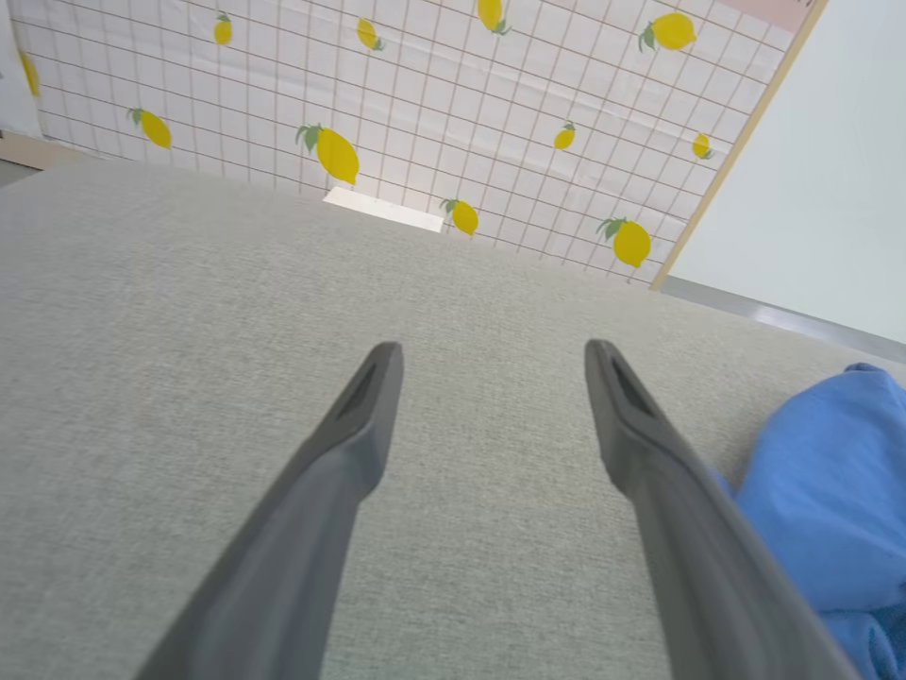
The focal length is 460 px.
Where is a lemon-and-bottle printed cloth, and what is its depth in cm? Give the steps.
Pixel: (536, 119)
Endpoints: (61, 142), (735, 142)
Size in pixels = 735 - 61 = 674 px
Actual size ~ 125.9 cm
Depth = focal length * actual size / size in pixels = 460 * 125.9 / 674 = 85.9 cm
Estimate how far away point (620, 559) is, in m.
0.192
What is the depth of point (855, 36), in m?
0.813
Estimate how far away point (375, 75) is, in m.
0.761
